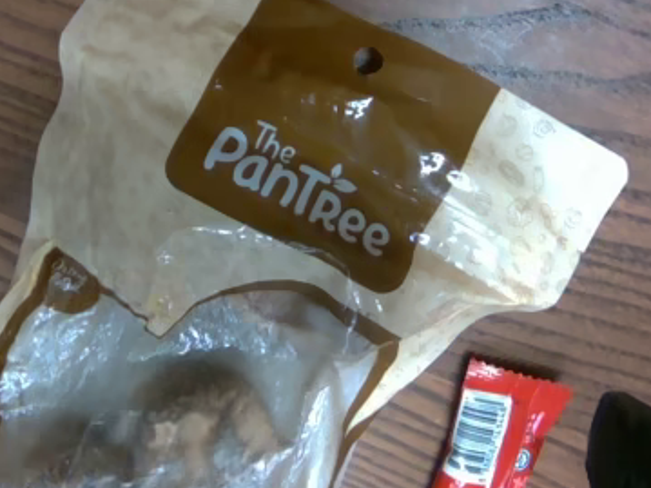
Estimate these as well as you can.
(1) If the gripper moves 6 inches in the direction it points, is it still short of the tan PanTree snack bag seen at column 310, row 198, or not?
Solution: no
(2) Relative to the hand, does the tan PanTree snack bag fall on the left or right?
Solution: right
